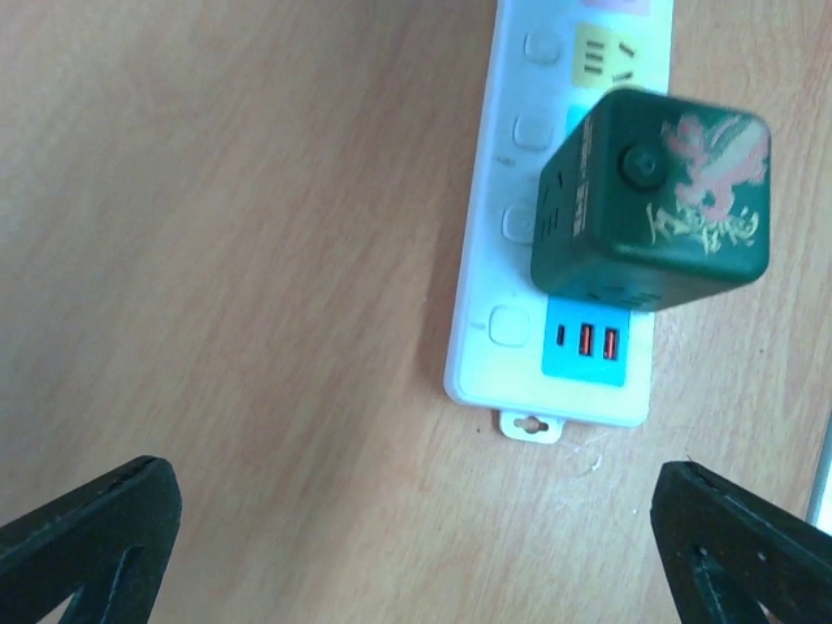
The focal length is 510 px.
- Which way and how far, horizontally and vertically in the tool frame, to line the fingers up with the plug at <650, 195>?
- Shift 6.7 cm right and 3.7 cm up.
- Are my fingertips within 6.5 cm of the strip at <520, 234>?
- no
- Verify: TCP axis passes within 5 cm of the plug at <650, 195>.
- no
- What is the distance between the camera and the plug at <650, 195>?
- It's roughly 14.6 cm from the lens.
